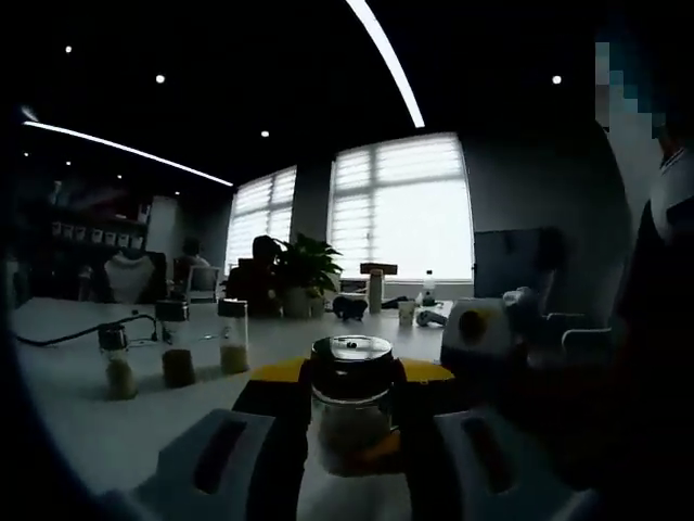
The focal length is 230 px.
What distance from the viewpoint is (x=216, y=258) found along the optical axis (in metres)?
3.935

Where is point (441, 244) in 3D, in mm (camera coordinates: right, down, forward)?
(906, -155, 2258)

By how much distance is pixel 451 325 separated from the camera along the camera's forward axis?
0.178 metres

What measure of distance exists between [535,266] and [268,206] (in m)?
3.660

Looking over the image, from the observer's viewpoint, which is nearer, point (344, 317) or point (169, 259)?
point (344, 317)

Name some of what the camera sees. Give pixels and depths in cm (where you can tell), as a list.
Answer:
- bottle (349, 402)
- potted plant (307, 271): 97.1 cm

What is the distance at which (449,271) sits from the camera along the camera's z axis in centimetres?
219.6

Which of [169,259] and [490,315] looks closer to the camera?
[490,315]

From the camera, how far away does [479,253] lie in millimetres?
1784

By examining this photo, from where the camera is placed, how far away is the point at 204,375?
0.883 feet

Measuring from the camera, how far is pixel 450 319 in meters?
0.181

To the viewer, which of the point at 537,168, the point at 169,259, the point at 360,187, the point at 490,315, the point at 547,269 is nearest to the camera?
the point at 490,315

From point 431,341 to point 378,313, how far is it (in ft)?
1.856

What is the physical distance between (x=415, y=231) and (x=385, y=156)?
1053 millimetres

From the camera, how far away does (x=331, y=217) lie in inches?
112.67

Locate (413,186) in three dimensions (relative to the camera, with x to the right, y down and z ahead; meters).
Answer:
(0.670, -0.837, 2.453)

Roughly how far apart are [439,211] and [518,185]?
952 mm

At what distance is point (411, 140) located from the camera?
249.3cm
